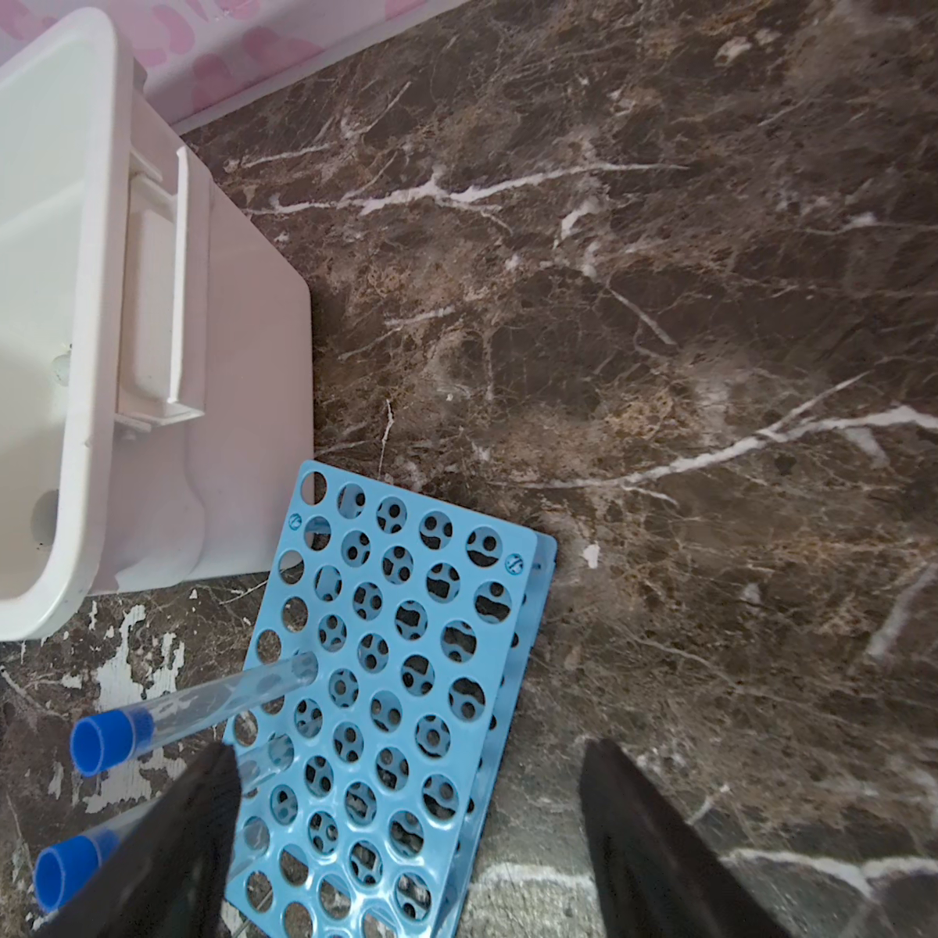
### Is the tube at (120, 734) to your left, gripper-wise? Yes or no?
yes

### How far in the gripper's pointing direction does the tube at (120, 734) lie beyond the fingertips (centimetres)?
approx. 4.6 centimetres

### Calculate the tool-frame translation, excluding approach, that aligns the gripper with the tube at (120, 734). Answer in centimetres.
left: 8.3 centimetres; down: 4.8 centimetres

